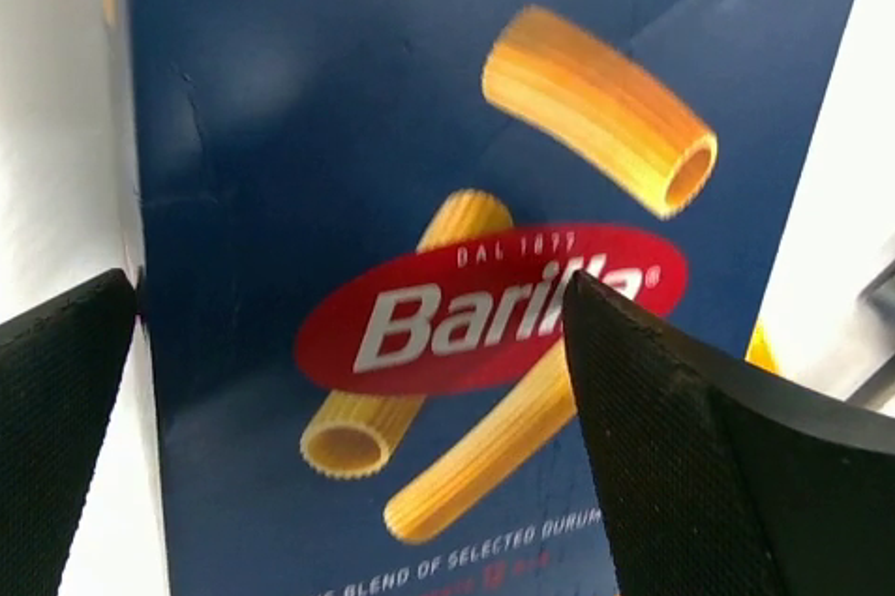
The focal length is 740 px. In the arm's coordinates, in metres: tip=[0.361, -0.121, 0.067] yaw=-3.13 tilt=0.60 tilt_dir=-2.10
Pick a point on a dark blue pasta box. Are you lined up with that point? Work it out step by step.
Dark blue pasta box: at (475, 23)
Spot straight below the gripper: (343, 282)
Offset right in the picture ~ 0.015 m
Offset up in the picture ~ 0.054 m
Picture right, in the arm's axes = (cos(yaw), sin(yaw)) = (cos(-3.13), sin(-3.13)) = (-1.000, -0.012)
Picture up, in the arm's axes = (-sin(yaw), cos(yaw)) = (0.012, -1.000)
Move = offset right * picture right + offset up * picture up = 0.015 * (-1.000, -0.012) + 0.054 * (0.012, -1.000) = (-0.014, -0.054) m
Goal = tip + move = (0.361, -0.121) + (-0.014, -0.054) = (0.347, -0.175) m
Length of the move = sqrt((-0.014)**2 + (-0.054)**2) = 0.056 m
Lined up (within 0.02 m)? 0.056 >= 0.02, so no
